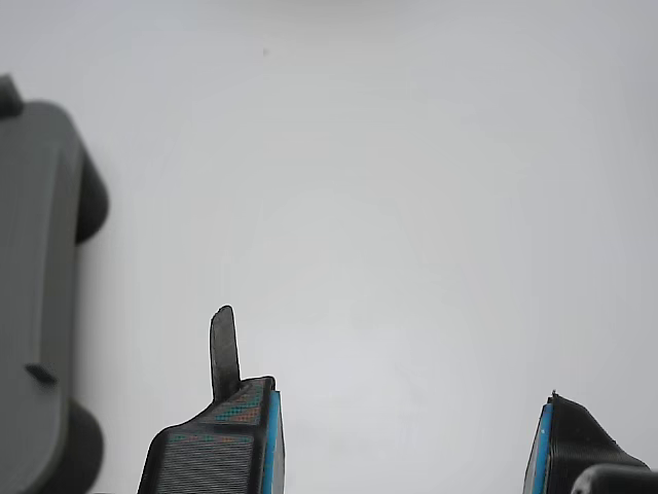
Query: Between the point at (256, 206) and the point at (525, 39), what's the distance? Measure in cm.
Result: About 17.6cm, straight-line.
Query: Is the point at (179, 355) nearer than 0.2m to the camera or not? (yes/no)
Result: no
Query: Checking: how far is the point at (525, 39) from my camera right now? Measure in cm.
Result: Around 36.0cm.
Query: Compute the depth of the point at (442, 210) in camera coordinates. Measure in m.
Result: Roughly 0.315m from the viewpoint.
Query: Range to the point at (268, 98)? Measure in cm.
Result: 34.2cm, roughly.
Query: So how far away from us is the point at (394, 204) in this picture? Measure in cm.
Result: Somewhere near 31.6cm.
